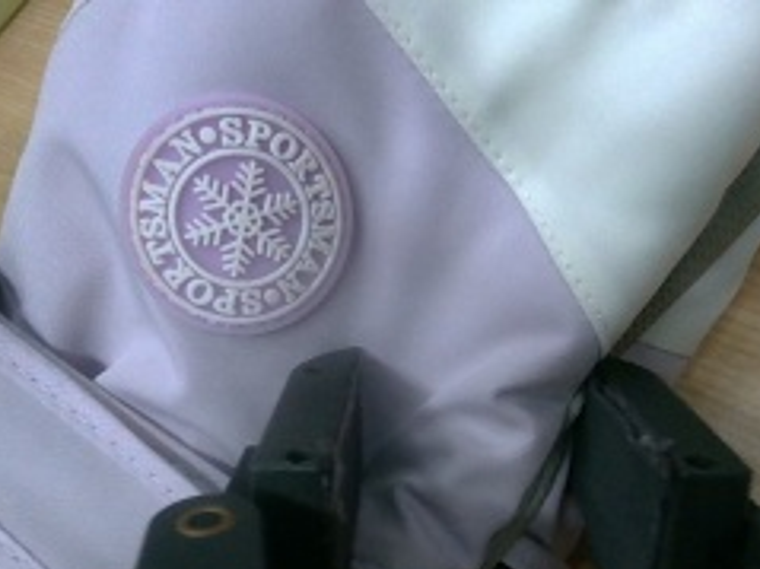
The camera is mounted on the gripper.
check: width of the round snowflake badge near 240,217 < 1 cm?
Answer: No.
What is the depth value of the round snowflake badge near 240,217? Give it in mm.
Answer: Approx. 90 mm.
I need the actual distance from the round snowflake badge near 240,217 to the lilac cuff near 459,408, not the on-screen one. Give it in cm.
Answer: Approx. 3.8 cm.
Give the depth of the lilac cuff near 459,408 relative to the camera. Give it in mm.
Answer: Approx. 90 mm.
